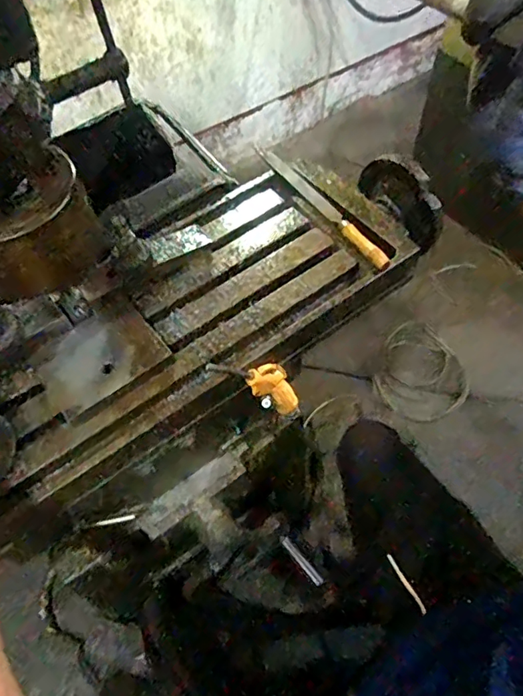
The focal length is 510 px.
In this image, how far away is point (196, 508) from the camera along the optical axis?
65.5cm

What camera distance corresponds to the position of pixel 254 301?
0.61 m

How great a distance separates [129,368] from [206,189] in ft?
0.95

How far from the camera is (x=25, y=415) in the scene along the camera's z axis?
20.77 inches

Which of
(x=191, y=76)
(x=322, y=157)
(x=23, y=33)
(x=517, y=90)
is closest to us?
(x=517, y=90)

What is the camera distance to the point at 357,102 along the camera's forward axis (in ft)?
7.35

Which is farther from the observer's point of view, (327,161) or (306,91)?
(327,161)

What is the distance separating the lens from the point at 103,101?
160.5cm

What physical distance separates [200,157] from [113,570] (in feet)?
1.95

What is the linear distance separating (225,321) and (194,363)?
2.49 inches

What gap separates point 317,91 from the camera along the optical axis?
82.96 inches

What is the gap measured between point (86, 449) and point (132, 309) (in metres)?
0.17

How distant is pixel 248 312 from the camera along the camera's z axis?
0.60 m

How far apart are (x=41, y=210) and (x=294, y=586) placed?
0.56 m

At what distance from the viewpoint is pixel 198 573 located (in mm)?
697

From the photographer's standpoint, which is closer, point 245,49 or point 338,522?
point 338,522

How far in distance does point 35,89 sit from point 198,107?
1631mm

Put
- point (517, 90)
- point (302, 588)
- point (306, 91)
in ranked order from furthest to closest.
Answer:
point (306, 91)
point (302, 588)
point (517, 90)

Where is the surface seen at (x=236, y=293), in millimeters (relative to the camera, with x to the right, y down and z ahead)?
(-31, -64, 617)

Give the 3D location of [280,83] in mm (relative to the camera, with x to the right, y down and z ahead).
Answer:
(70, -1001, 2007)

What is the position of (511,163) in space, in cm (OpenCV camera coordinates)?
(14.9, -10.9, 31.1)

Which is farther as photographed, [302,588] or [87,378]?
[302,588]

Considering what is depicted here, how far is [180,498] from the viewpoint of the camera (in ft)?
2.14
